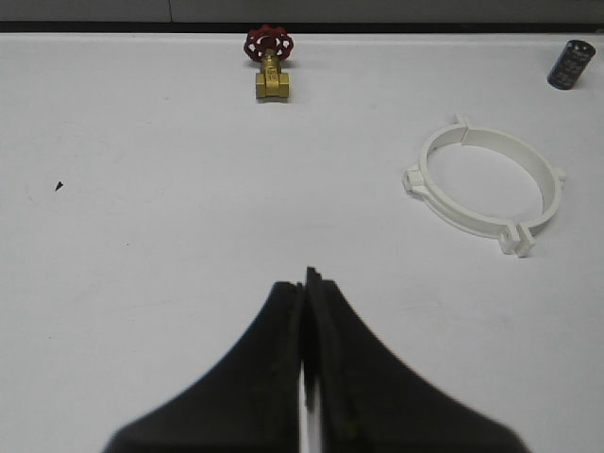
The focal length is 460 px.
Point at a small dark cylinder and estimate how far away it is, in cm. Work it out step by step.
Location: (573, 60)
Edges: (559, 57), (582, 72)
Span in pixels = sqrt((582 - 559)**2 + (72 - 57)**2) = 27 px
Actual span ~ 2.8 cm
Depth = focal length * actual span / span in pixels = 460 * 2.8 / 27 = 47.7 cm
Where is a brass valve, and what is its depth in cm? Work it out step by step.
Location: (269, 44)
Edges: (268, 25), (268, 96)
Span in pixels = 96 - 25 = 71 px
Actual span ~ 7.3 cm
Depth = focal length * actual span / span in pixels = 460 * 7.3 / 71 = 47.3 cm
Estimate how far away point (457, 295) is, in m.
0.358
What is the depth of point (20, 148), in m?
0.418
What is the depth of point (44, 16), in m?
0.528
